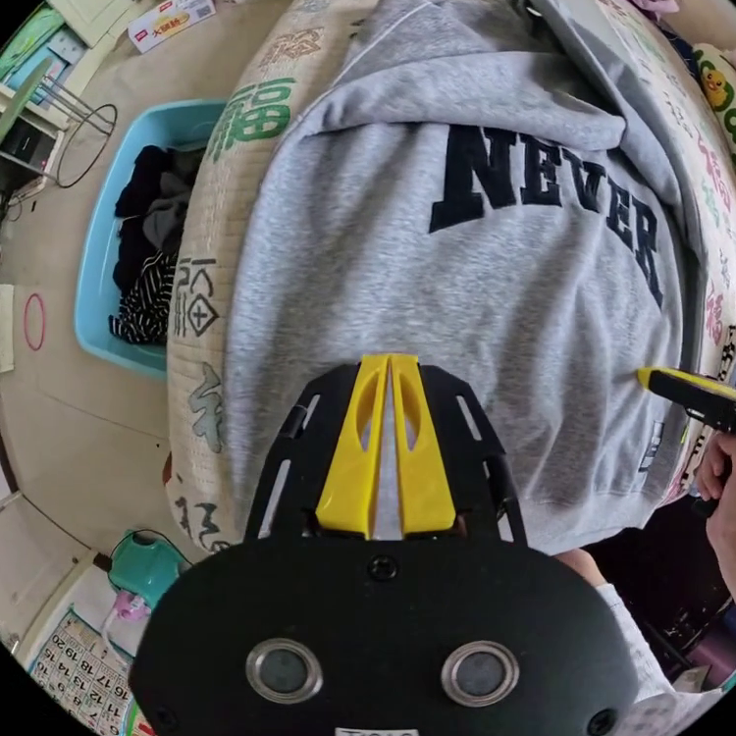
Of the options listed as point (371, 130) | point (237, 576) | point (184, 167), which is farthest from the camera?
point (184, 167)

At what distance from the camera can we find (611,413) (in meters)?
0.210

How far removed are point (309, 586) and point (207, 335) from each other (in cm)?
20.6

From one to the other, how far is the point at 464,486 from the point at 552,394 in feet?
0.608

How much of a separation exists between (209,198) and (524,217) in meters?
0.270

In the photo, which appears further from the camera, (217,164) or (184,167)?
(184,167)

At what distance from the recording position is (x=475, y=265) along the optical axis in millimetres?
187

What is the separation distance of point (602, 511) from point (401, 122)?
0.427m

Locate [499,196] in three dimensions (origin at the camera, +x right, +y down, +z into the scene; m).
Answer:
(0.104, -0.137, 0.178)

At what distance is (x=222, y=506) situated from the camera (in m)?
0.215

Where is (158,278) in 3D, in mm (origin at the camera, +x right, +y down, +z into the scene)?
(-424, -171, 443)

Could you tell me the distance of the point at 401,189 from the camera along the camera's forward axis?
0.550 feet

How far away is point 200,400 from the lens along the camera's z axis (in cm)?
20.6

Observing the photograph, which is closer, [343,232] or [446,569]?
[446,569]

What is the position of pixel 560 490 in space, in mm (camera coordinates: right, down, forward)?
(180, 119, 207)

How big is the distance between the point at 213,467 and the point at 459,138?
34.8 centimetres

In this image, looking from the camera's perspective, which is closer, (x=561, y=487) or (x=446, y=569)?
(x=446, y=569)

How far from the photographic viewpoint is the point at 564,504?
0.206 metres

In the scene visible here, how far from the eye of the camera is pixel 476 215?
0.593ft

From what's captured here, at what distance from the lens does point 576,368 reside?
20.2cm

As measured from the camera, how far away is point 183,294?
8.12 inches

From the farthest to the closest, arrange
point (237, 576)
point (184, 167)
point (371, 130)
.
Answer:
point (184, 167), point (371, 130), point (237, 576)

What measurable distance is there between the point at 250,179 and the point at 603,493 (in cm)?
45.6
